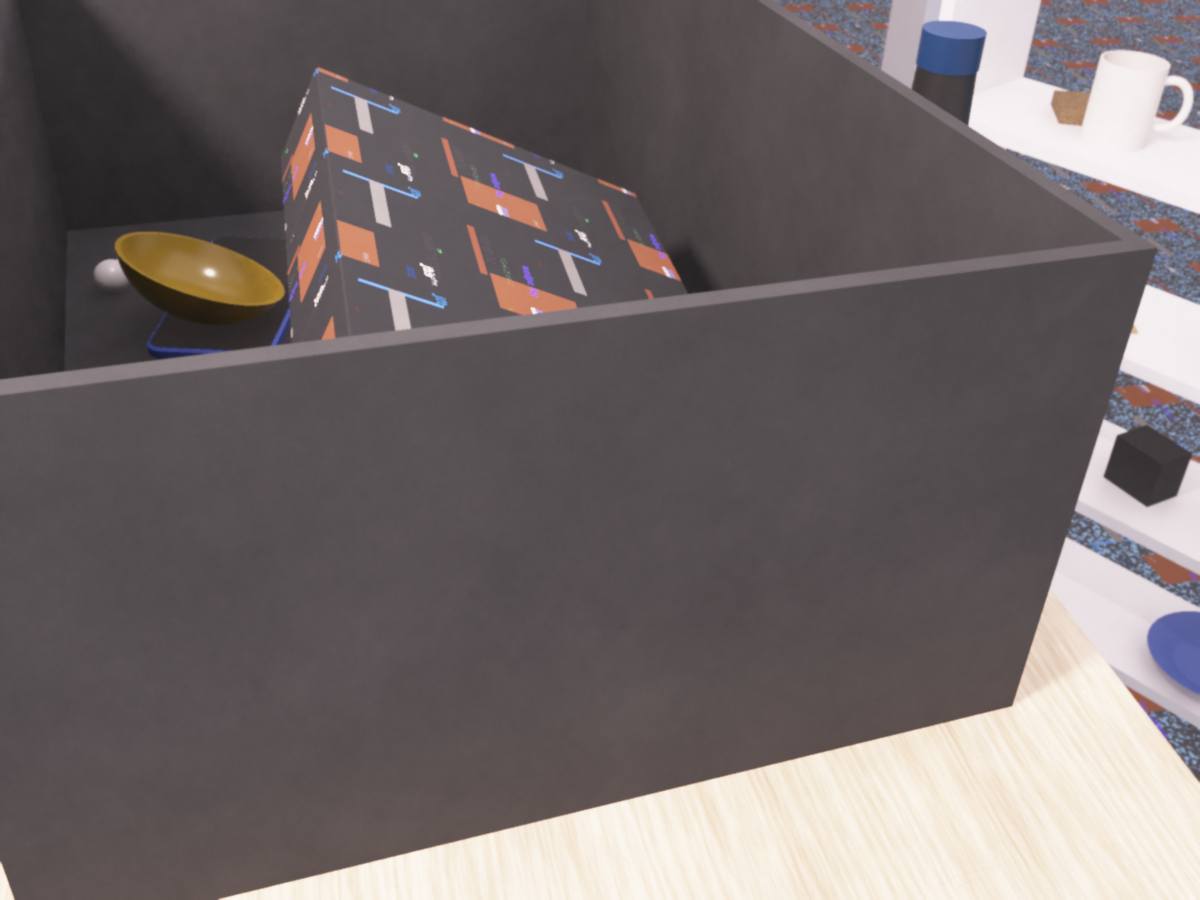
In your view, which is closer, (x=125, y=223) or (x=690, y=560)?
(x=690, y=560)

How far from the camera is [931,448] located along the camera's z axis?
446mm

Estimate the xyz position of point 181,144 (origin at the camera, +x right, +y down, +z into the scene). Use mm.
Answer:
(-295, -215, 890)

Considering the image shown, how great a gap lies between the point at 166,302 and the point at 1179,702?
146.1 centimetres

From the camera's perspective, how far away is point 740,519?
43.5 centimetres

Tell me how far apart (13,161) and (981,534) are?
522 mm

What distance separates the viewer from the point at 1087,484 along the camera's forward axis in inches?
67.29

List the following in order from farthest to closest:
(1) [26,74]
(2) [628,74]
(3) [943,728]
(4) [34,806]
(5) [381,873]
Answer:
(2) [628,74] → (1) [26,74] → (3) [943,728] → (5) [381,873] → (4) [34,806]

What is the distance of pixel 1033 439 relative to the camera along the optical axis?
461 millimetres

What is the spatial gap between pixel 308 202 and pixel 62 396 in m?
0.266

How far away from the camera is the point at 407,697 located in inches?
16.98

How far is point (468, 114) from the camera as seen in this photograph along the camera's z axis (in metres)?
0.945

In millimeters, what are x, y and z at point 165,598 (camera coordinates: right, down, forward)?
(-130, 44, 376)

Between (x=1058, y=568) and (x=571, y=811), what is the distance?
5.180 ft

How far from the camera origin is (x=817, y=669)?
49.5 centimetres

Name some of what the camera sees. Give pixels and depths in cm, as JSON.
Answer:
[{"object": "bowl", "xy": [197, 277], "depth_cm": 80.4}]

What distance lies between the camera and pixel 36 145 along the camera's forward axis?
30.93 inches

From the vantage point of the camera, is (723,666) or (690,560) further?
(723,666)
